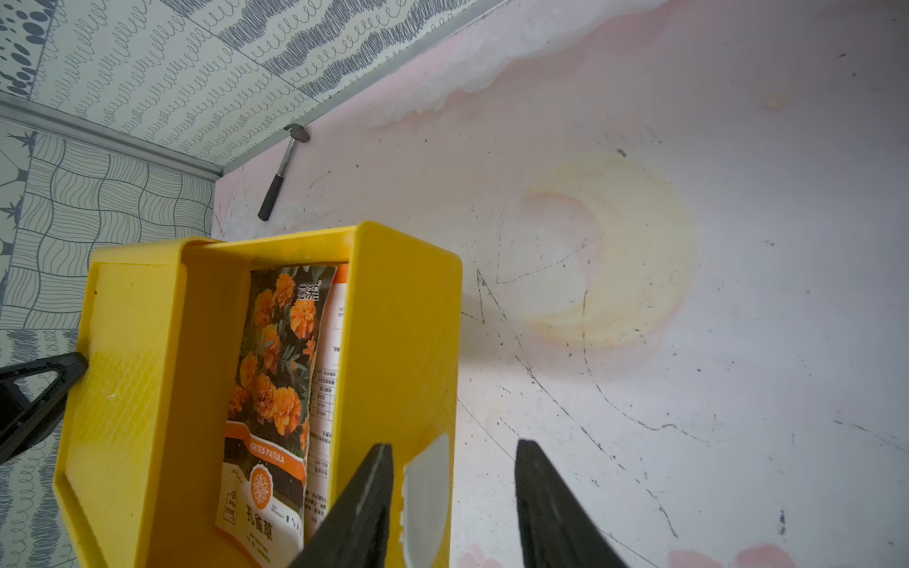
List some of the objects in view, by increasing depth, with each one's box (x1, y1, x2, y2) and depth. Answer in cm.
- marigold seed packet: [215, 266, 336, 567], 19.8 cm
- hammer: [258, 124, 310, 221], 51.5 cm

